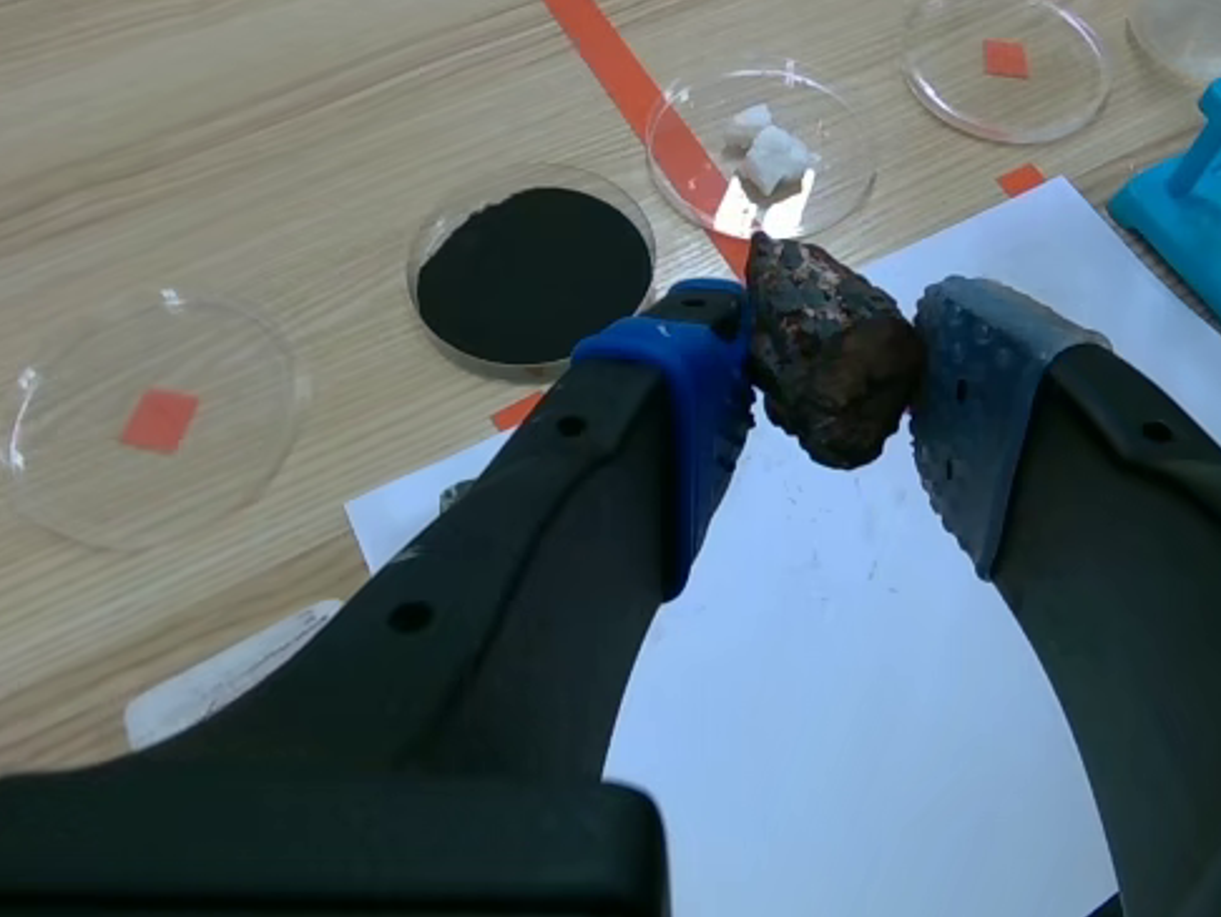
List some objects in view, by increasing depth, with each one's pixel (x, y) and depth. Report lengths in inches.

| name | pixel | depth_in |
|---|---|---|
| black powder | [528, 275] | 13.9 |
| white chunk | [775, 157] | 14.8 |
| white chunk | [742, 129] | 15.1 |
| clear petri dish | [692, 162] | 15.2 |

